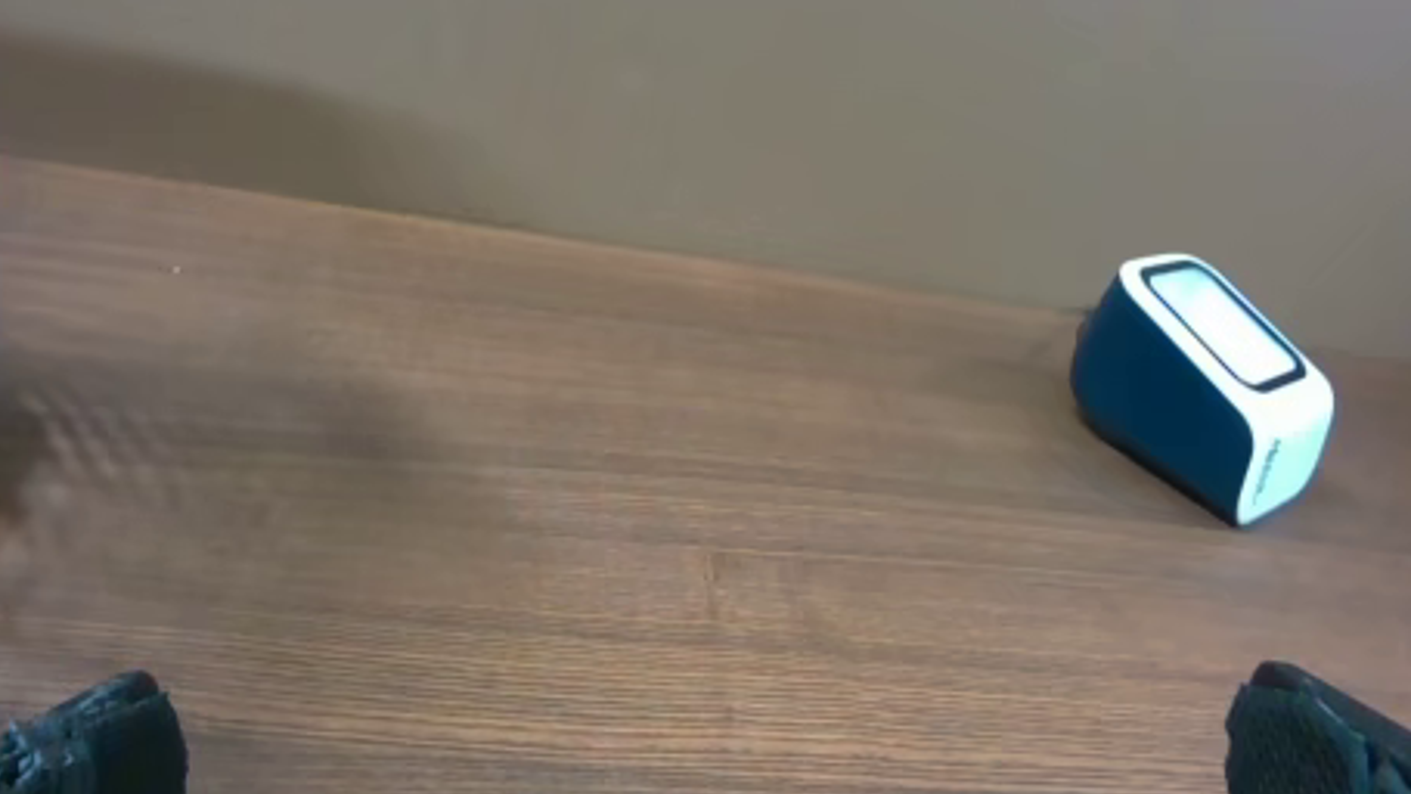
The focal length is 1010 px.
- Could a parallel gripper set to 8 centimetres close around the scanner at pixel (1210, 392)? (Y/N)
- N
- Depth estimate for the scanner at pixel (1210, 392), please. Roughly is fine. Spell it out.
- forty-seven centimetres
